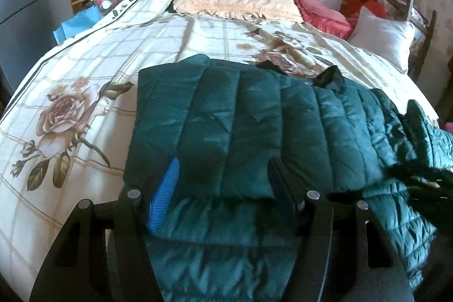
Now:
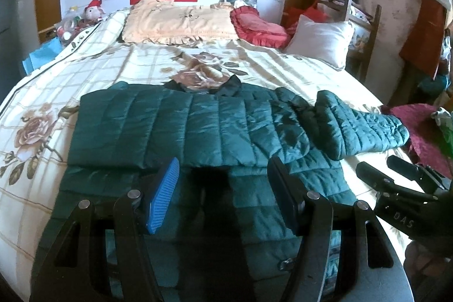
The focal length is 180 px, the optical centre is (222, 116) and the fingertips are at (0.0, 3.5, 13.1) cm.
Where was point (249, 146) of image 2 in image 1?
[378, 163]
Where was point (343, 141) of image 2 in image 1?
[432, 160]
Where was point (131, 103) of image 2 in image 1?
[237, 91]
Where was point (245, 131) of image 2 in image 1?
[370, 144]
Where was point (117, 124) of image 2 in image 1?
[223, 123]
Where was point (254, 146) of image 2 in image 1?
[380, 163]
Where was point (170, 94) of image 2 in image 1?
[288, 83]
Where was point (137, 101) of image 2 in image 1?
[246, 89]
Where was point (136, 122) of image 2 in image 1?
[257, 122]
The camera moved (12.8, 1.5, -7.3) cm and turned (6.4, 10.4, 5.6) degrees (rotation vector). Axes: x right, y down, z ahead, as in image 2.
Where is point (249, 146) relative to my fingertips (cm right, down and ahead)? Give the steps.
In image 1: (378, 163)
Lens distortion: too large to triangulate
Depth ≈ 24.9 cm
Right of the camera ≈ 3.9 cm
Down from the camera ≈ 4.2 cm
From the fingertips = (right, down, depth) − fingertips = (3.9, 4.2, 24.9) − (0.0, 3.5, 13.1) = (3.9, 0.7, 11.8) cm
Would the fingertips close on that exact spot? no
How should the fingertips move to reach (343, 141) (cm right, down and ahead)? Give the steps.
In image 1: (432, 160)
Lens distortion: too large to triangulate
Depth ≈ 26.0 cm
Right of the camera ≈ 21.0 cm
Down from the camera ≈ 4.4 cm
From the fingertips = (right, down, depth) − fingertips = (21.0, 4.4, 26.0) − (0.0, 3.5, 13.1) = (21.0, 0.9, 12.9) cm
Would the fingertips close on that exact spot? no
